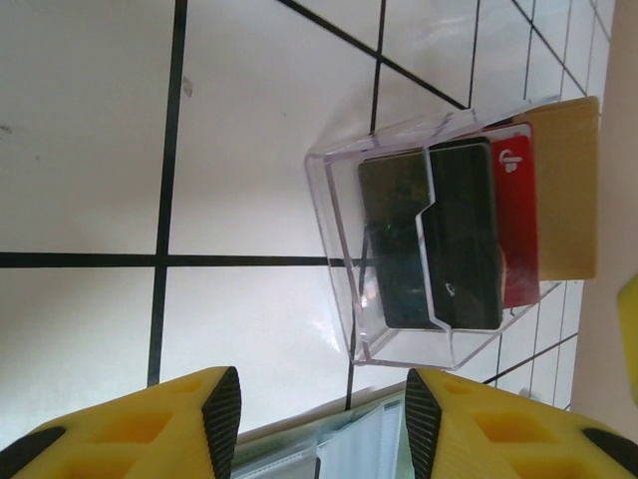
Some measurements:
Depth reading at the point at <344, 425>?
192 millimeters
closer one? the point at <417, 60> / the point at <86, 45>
the point at <86, 45>
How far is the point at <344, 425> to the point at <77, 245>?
146 millimeters
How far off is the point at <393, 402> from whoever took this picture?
223 millimeters
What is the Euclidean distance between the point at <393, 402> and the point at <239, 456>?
104 millimeters
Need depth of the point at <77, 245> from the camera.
107 millimeters
